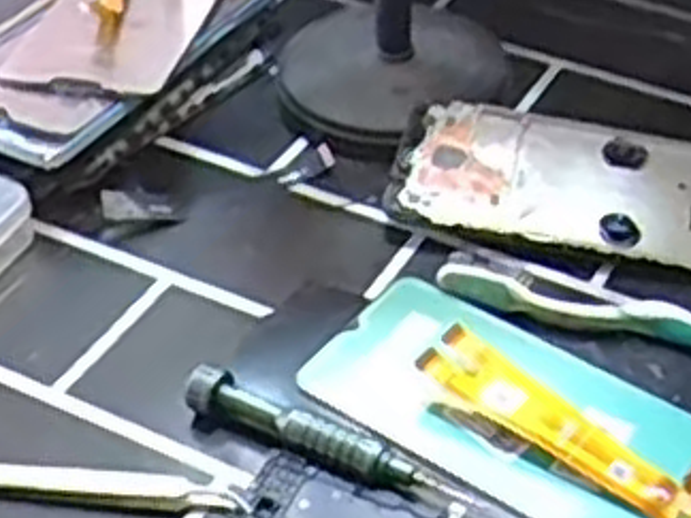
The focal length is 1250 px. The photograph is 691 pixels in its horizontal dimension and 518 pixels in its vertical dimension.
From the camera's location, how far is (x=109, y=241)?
0.518 metres

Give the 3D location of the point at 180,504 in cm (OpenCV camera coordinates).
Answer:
(-5.4, 8.0, 41.2)

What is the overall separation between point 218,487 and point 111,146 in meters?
0.184

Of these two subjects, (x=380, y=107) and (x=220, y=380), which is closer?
(x=220, y=380)

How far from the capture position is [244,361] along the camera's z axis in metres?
0.472

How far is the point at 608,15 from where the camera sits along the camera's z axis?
2.040 feet

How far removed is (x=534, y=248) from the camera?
49.4cm

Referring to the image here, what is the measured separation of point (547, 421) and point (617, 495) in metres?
0.036

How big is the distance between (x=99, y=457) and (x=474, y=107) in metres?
0.218

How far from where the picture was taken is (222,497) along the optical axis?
0.413m

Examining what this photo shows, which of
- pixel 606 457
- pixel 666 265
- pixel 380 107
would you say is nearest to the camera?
pixel 606 457

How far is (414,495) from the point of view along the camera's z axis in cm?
41.1

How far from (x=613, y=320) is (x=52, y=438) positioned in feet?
0.674

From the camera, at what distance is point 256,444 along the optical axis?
1.417 feet

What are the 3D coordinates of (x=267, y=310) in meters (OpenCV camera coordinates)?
(-0.029, 0.020, 0.483)

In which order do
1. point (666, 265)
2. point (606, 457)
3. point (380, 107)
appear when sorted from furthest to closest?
point (380, 107) > point (666, 265) > point (606, 457)

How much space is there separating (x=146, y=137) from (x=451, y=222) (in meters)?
0.145

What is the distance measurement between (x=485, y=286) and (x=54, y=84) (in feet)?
0.663

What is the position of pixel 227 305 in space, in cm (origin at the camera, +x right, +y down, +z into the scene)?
(-4.5, 1.8, 48.8)

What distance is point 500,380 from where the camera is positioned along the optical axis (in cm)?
43.9

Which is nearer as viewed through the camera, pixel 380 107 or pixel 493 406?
pixel 493 406

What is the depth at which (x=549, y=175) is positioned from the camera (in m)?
0.515

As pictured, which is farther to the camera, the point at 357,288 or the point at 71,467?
the point at 357,288
